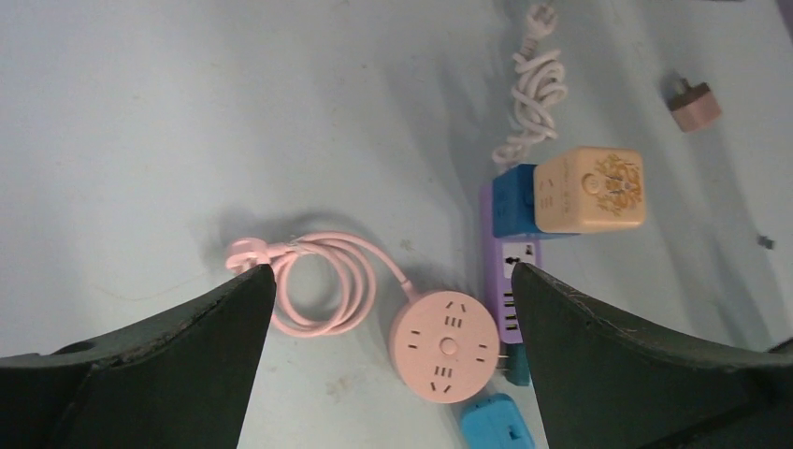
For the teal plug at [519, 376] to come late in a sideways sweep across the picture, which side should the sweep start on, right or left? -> left
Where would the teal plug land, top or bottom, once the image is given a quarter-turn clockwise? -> bottom
